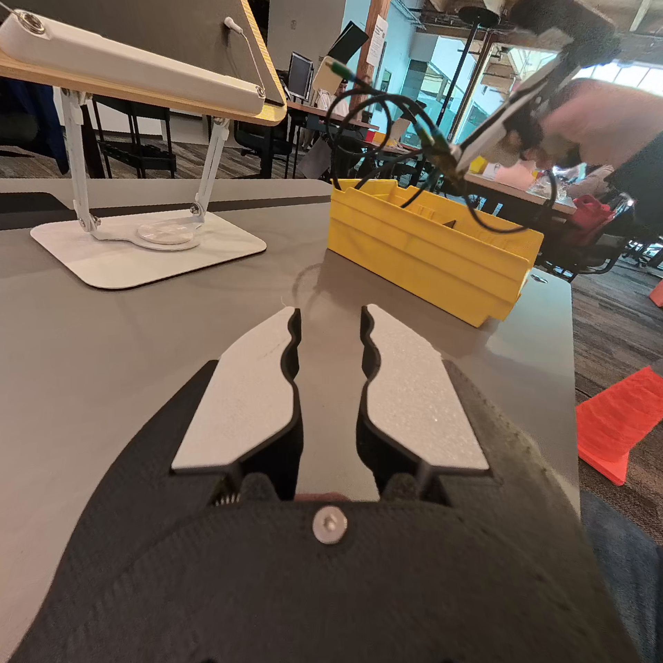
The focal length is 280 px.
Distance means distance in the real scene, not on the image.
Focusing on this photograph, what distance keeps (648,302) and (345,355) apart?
474.2cm

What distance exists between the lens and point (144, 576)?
43 millimetres

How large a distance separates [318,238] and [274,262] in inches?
5.57

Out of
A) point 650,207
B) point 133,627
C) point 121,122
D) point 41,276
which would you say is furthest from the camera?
point 121,122

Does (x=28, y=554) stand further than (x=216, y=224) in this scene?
No

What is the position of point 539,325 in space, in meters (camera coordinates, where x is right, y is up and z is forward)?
(0.315, 0.010, 0.421)

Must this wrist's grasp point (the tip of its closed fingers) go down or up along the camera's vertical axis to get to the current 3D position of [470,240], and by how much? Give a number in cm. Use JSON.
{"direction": "up", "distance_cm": 9.5}

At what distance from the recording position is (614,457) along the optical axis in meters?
1.126

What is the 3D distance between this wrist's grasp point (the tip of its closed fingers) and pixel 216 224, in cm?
37.2

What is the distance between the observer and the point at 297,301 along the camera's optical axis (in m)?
0.322

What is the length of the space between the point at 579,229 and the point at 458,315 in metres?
2.253

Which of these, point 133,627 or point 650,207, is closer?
point 133,627

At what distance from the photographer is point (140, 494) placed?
0.057 m

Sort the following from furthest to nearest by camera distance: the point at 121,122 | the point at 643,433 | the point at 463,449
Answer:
the point at 121,122 → the point at 643,433 → the point at 463,449

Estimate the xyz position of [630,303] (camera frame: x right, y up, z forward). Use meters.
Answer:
(3.269, 0.304, 3.046)

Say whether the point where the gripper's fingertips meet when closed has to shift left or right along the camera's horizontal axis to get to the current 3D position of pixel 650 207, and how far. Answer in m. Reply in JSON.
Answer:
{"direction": "right", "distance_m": 0.363}

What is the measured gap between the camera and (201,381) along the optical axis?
8.4 cm

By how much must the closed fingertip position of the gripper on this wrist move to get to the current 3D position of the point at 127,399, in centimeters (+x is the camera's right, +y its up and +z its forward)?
(-13.6, -5.5, 4.3)

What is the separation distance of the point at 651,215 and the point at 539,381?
23.4 centimetres

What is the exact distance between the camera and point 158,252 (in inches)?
13.02

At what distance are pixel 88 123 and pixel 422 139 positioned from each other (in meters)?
1.885

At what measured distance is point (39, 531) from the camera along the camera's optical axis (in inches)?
5.01

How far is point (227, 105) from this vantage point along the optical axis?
293mm

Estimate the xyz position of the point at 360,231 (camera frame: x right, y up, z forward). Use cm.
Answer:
(4.2, 14.7, 41.0)

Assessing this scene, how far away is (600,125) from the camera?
31.7 centimetres

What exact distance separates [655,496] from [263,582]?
70.23 inches

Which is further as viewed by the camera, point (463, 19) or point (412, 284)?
point (463, 19)
